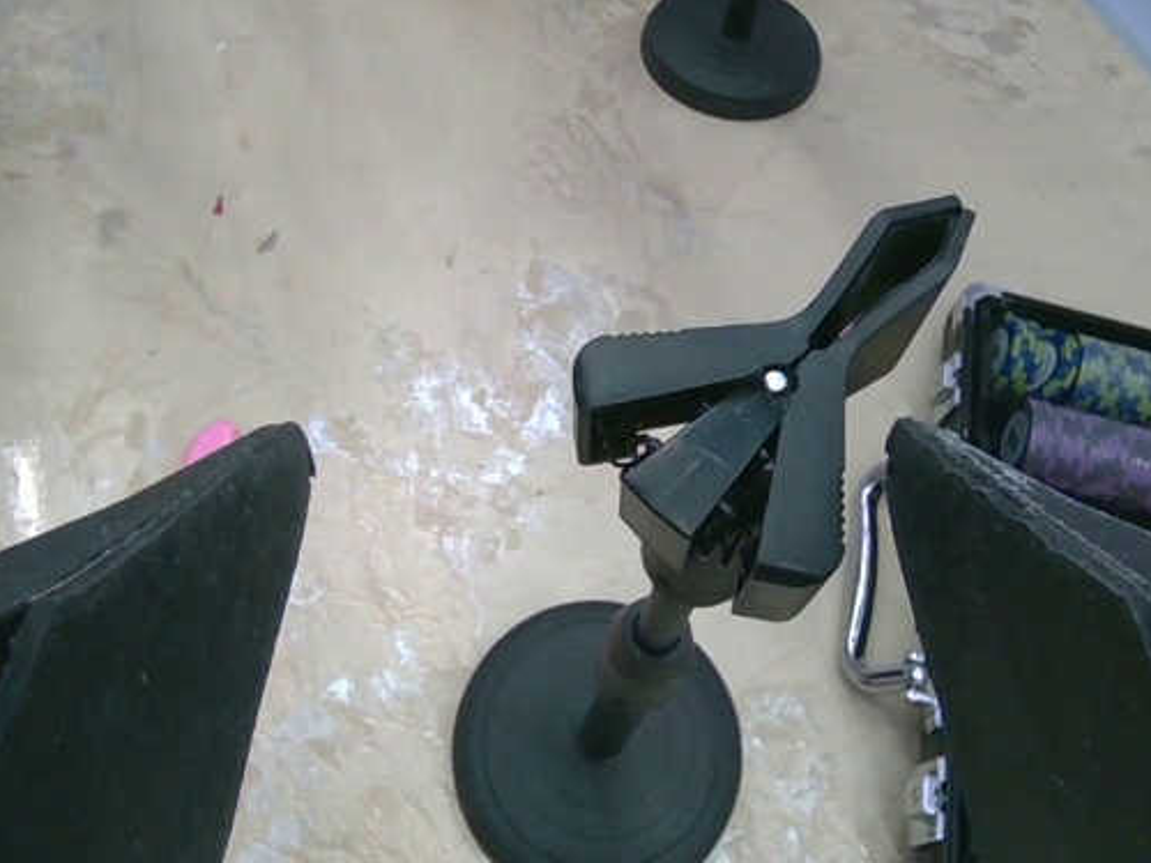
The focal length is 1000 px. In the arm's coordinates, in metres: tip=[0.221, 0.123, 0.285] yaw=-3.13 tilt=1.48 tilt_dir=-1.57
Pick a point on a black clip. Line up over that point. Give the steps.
Black clip: pixel (772, 415)
Where the gripper would land: (511, 855)
Gap right in the image ≈ 0.028 m
Gap up in the image ≈ 0.015 m
Image right, in the arm's axes = (cos(yaw), sin(yaw)) = (cos(-3.13), sin(-3.13)) = (-1.000, -0.012)
Image up, in the arm's axes = (-sin(yaw), cos(yaw)) = (0.012, -1.000)
Move = gap right × image right + gap up × image up = 0.028 × (-1.000, -0.012) + 0.015 × (0.012, -1.000) = (-0.028, -0.015) m
Goal = tip + move = (0.221, 0.123) + (-0.028, -0.015) = (0.193, 0.108) m
Distance to move = √((-0.028)² + (-0.015)²) = 0.032 m
Lined up before moving (within 0.02 m)? 0.032 ≥ 0.02, so no
